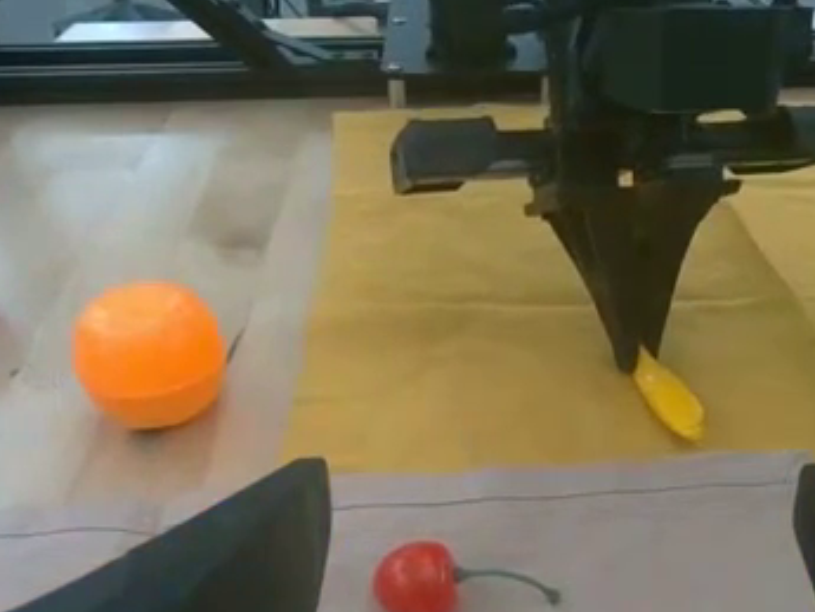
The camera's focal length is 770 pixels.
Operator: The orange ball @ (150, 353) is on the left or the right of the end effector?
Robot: I'm going with left.
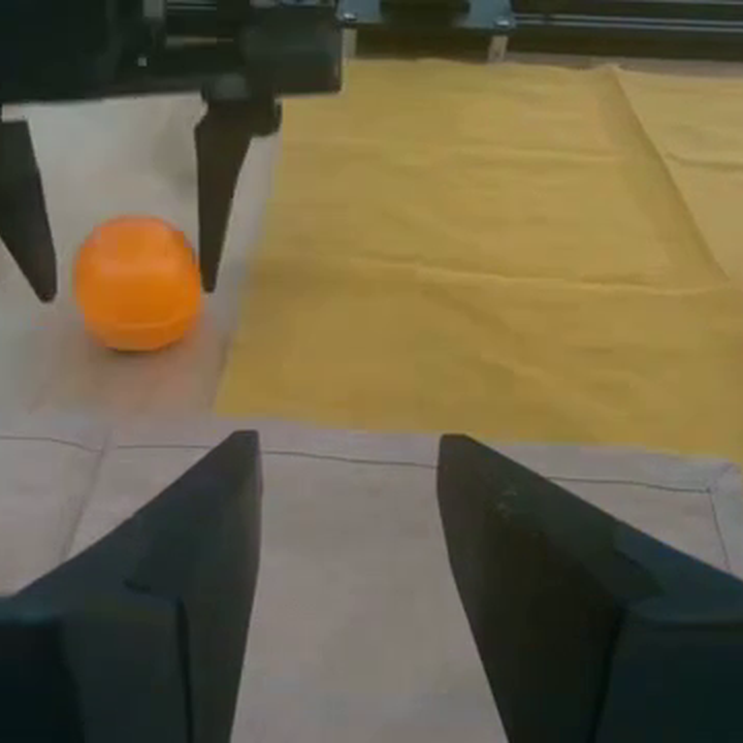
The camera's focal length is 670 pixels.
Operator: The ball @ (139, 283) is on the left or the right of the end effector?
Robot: I'm going with left.
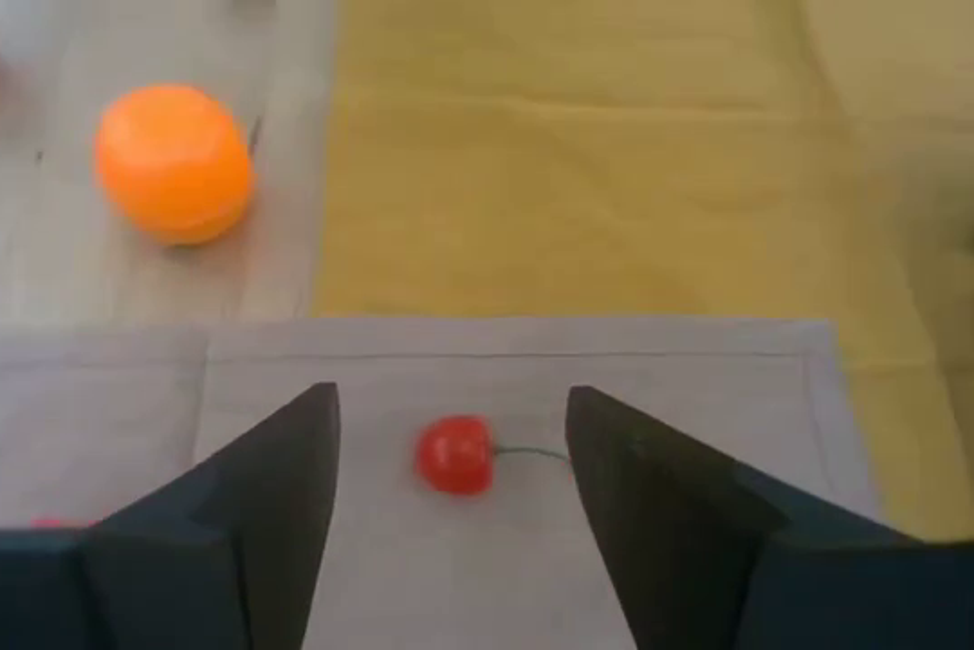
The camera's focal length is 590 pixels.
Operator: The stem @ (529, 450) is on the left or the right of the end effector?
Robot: I'm going with right.
